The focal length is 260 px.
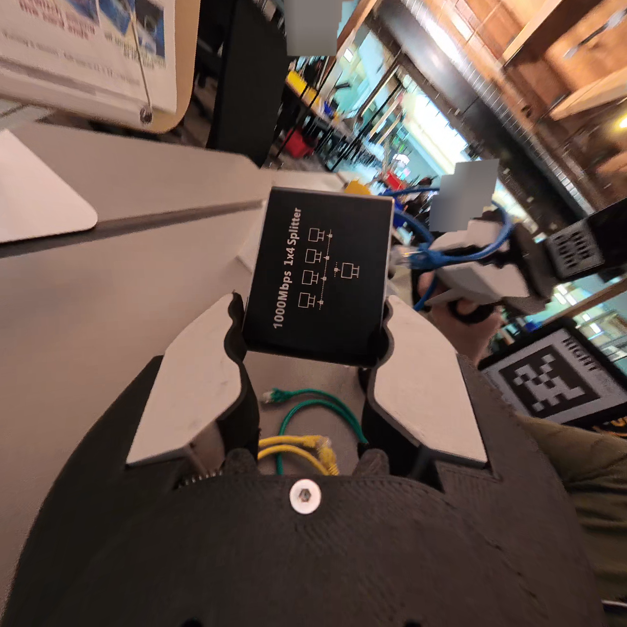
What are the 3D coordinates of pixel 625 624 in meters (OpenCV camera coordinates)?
(0.293, 0.292, 0.247)

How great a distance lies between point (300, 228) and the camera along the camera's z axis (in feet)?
0.402

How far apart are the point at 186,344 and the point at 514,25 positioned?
6434mm

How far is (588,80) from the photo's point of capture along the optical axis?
11.643 ft

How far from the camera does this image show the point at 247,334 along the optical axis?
0.385 feet

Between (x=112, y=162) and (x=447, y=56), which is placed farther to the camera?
(x=447, y=56)

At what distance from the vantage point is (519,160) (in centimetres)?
486.0

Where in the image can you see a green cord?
[305,405]

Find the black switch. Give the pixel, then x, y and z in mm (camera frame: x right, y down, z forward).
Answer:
(320, 271), at (3, -19, 119)

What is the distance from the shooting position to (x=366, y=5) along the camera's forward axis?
14.626ft

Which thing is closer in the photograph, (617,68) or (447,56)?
(617,68)

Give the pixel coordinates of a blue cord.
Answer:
(441, 256)

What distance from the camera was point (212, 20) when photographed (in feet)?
6.870

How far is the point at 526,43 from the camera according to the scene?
3.701m

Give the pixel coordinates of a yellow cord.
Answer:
(302, 441)

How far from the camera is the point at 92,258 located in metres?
0.266

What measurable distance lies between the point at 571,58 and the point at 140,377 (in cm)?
596.0

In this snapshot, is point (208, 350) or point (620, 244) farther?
point (620, 244)

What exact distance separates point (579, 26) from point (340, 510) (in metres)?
5.603

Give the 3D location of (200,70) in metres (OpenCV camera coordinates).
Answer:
(-0.901, -1.934, 2.095)

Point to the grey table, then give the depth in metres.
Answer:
(102, 288), 0.254 metres
